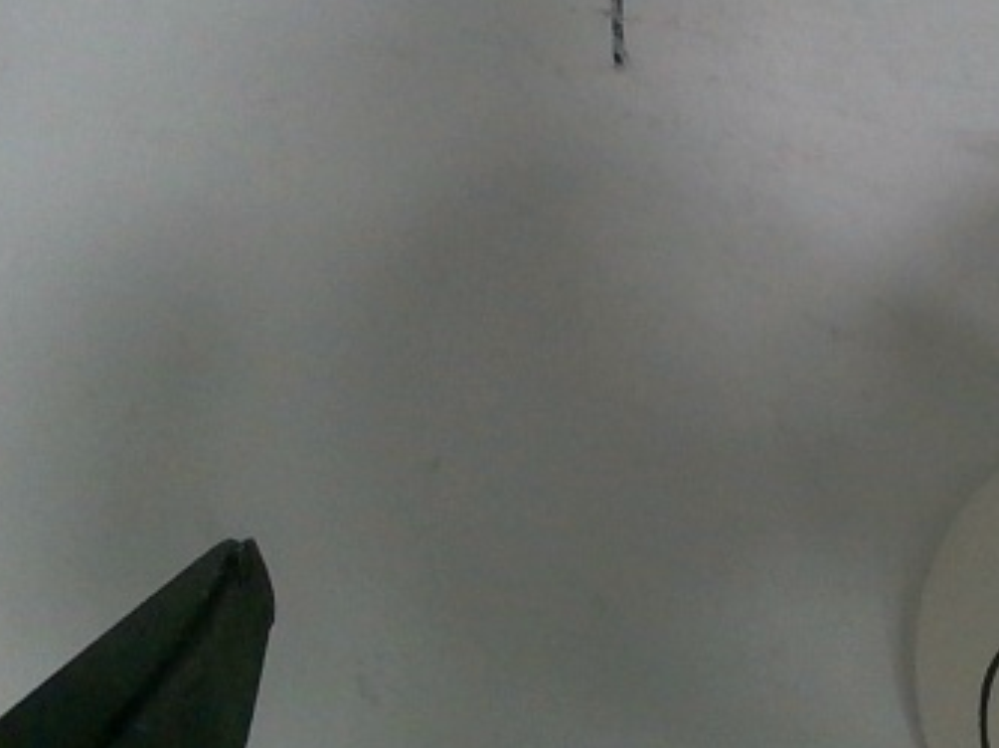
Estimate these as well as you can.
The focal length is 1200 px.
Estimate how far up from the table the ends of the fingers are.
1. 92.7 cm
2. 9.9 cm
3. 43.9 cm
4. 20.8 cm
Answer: 2
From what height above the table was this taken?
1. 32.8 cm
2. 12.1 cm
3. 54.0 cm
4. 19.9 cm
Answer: 4
